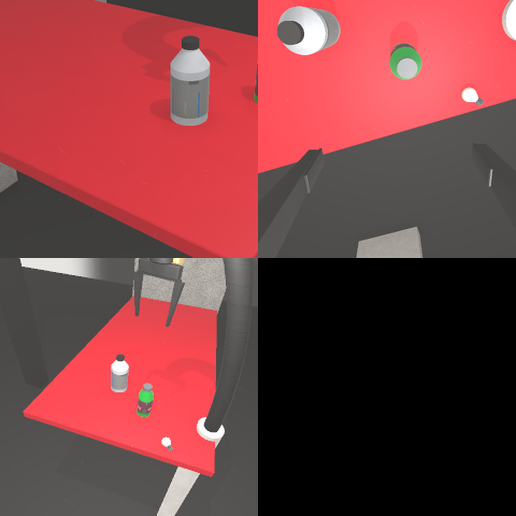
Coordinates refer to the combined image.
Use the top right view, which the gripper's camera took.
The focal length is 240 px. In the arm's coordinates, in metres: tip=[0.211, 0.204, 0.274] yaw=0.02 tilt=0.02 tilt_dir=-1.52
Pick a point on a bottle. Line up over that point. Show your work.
Bottle: at (405, 61)
Where the gripper would land: (394, 69)
Gap right in the image ≈ 0.015 m
Gap up in the image ≈ 0.016 m
Image right, in the arm's axes = (cos(yaw), sin(yaw)) = (cos(0.02), sin(0.02)) = (1.000, 0.020)
Image up, in the arm's axes = (-sin(yaw), cos(yaw)) = (-0.020, 1.000)
Move = gap right * image right + gap up * image up = 0.015 * (1.000, 0.020) + 0.016 * (-0.020, 1.000) = (0.015, 0.016) m
Target = tip + move = (0.211, 0.204) + (0.015, 0.016) = (0.226, 0.220) m
Length of the move = sqrt(0.015^2 + 0.016^2) = 0.022 m
Already lined up (within 0.02 m)? 0.022 >= 0.02, so no
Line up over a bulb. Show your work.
Bulb: at (471, 96)
Where the gripper would land: (394, 69)
Gap right in the image ≈ 0.148 m
Gap up in the image ≈ -0.073 m
Image right, in the arm's axes = (cos(yaw), sin(yaw)) = (cos(0.02), sin(0.02)) = (1.000, 0.020)
Image up, in the arm's axes = (-sin(yaw), cos(yaw)) = (-0.020, 1.000)
Move = gap right * image right + gap up * image up = 0.148 * (1.000, 0.020) + (-0.073) * (-0.020, 1.000) = (0.149, -0.070) m
Target = tip + move = (0.211, 0.204) + (0.149, -0.070) = (0.360, 0.134) m
Length of the move = sqrt(0.149^2 + (-0.070)^2) = 0.165 m
Already lined up (within 0.02 m)? 0.165 >= 0.02, so no
